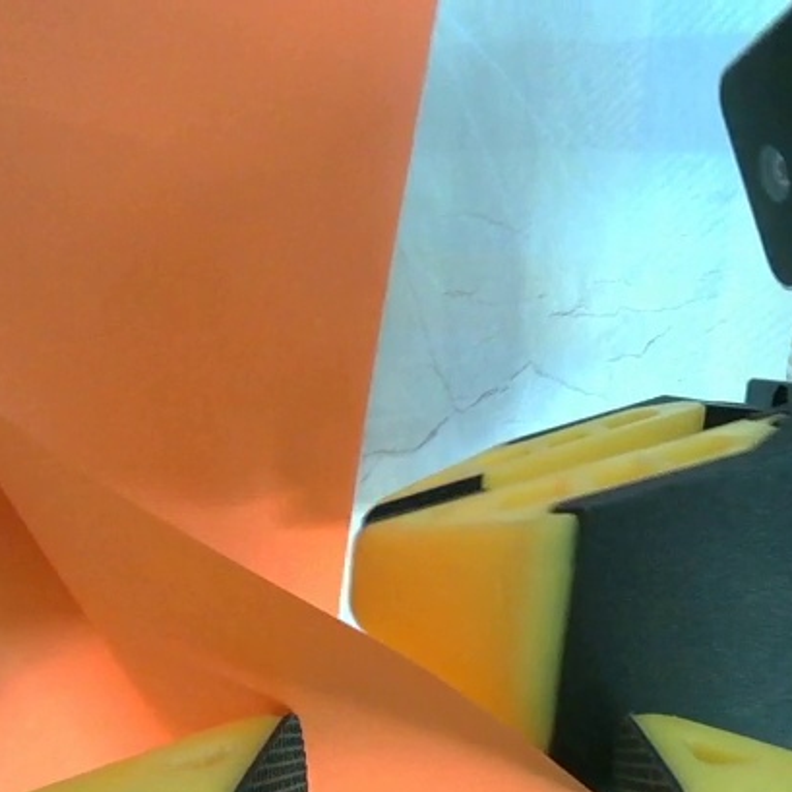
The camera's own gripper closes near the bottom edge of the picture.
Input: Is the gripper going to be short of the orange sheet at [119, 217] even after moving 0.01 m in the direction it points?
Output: Yes
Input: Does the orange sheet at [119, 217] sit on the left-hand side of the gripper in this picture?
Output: Yes
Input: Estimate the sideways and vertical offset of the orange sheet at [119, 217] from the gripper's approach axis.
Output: 0.043 m left and 0.059 m up
